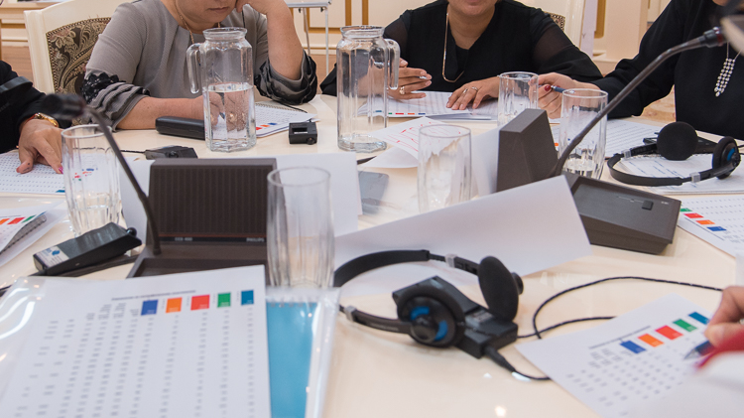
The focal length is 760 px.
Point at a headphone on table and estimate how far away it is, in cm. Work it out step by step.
Location: (443, 304)
Endpoints: (334, 282), (514, 316)
Size in pixels = sqrt((514 - 334)^2 + (316 - 282)^2) = 183 px
True size ≈ 18.8 cm
Distance = focal length * true size / size in pixels = 760 * 18.8 / 183 = 78.1 cm
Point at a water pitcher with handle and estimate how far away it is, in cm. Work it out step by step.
Location: (224, 87)
Endpoints: (216, 29), (233, 149)
Size in pixels = sqrt((233 - 216)^2 + (149 - 29)^2) = 121 px
True size ≈ 23.1 cm
Distance = focal length * true size / size in pixels = 760 * 23.1 / 121 = 145.1 cm
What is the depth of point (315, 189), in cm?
82.0
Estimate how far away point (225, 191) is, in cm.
90.2
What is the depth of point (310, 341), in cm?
74.5
